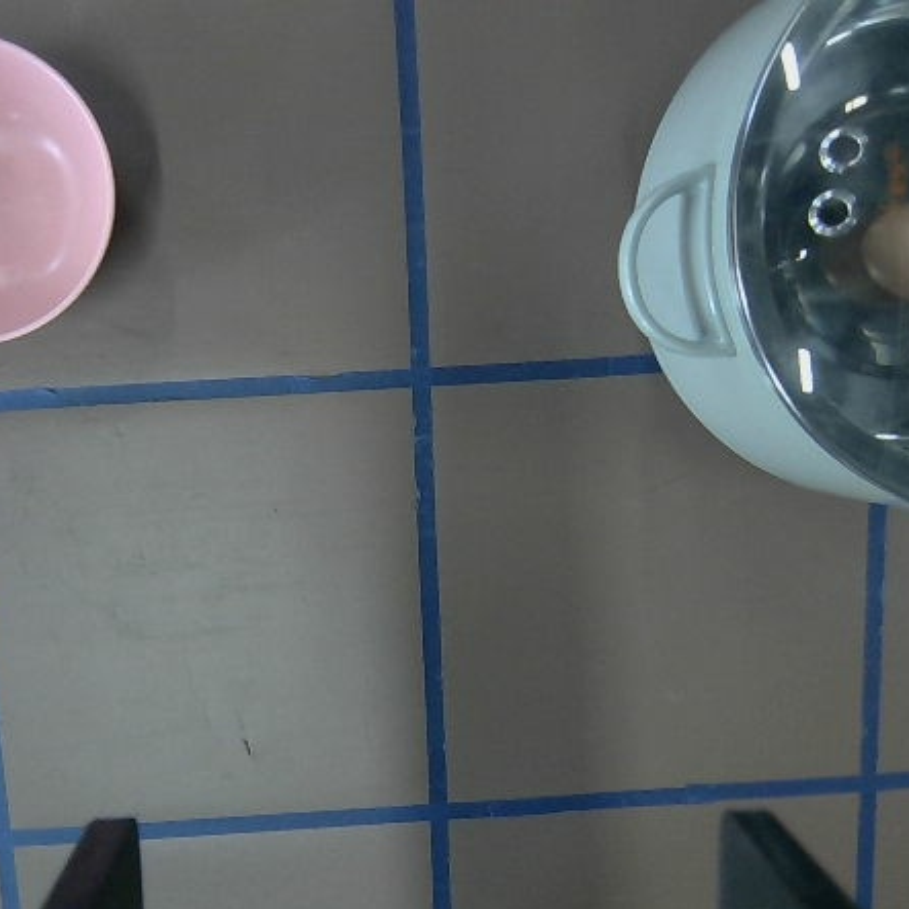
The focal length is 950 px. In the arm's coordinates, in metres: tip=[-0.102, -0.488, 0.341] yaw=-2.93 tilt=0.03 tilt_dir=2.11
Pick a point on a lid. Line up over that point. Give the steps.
Lid: at (864, 241)
Going straight down, the gripper lands at: (364, 515)
Gap right in the image ≈ 0.229 m
Gap up in the image ≈ 0.133 m
Image right, in the arm's axes = (cos(yaw), sin(yaw)) = (cos(-2.93), sin(-2.93)) = (-0.978, -0.210)
Image up, in the arm's axes = (-sin(yaw), cos(yaw)) = (0.210, -0.978)
Move = gap right × image right + gap up × image up = 0.229 × (-0.978, -0.210) + 0.133 × (0.210, -0.978) = (-0.196, -0.178) m
New position = tip + move = (-0.102, -0.488) + (-0.196, -0.178) = (-0.298, -0.666) m
Distance to move = √((-0.196)² + (-0.178)²) = 0.265 m
Lined up before moving (within 0.02 m)? 0.265 ≥ 0.02, so no
